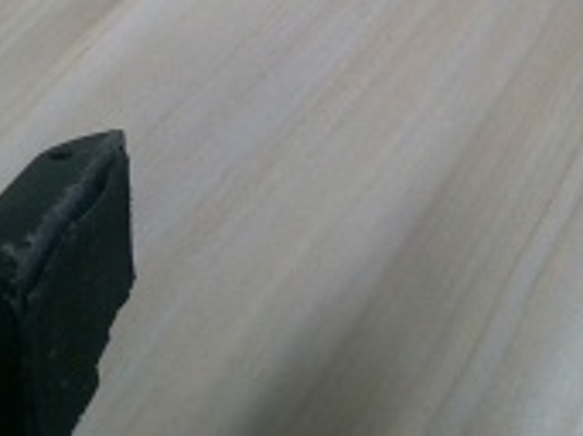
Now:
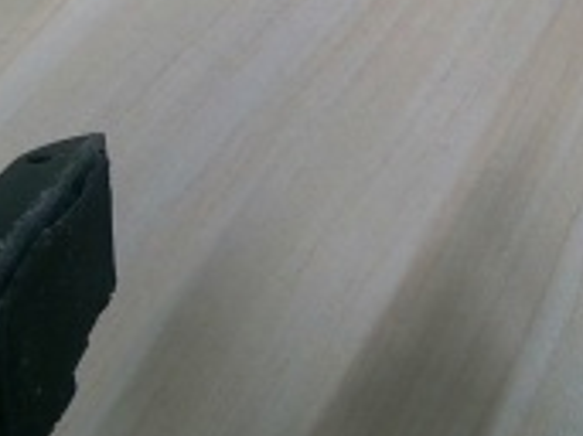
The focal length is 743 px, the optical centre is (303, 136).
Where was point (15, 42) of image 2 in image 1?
[40, 85]
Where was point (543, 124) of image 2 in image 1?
[497, 174]
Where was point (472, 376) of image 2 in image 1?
[423, 390]
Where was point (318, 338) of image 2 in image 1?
[292, 353]
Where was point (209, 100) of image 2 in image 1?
[207, 142]
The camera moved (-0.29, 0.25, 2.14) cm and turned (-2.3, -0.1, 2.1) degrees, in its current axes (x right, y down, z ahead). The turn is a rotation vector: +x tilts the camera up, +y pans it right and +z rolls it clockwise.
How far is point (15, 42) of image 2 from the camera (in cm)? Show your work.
Match in image 1: (40, 85)
Lens distortion: small
Without the rotation = (40, 85) rotated by (2.3, 0.1, -2.1) degrees = (38, 65)
Shift in x = 38 − 15 = 23 px
Pixels from centre = 38 − 303 = -265 px
Depth = (focal length × move right − pixels from centre × move ahead) ÷ shift = (743 × (-0.29) − (-265) × 2.14) ÷ 23 = (-215.47 − (-567.1)) ÷ 23 = 351.63 ÷ 23 = 15.3 cm
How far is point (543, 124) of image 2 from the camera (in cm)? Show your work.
Match in image 1: (497, 174)
Lens distortion: small
Without the rotation = (497, 174) rotated by (2.3, 0.1, -2.1) degrees = (499, 137)
Shift in x = 499 − 543 = -44 px
Pixels from centre = 499 − 303 = 196 px
Depth = (focal length × move right − pixels from centre × move ahead) ÷ shift = (743 × (-0.29) − 196 × 2.14) ÷ (-44) = (-215.47 − 419.44) ÷ (-44) = -634.91 ÷ (-44) = 14.4 cm
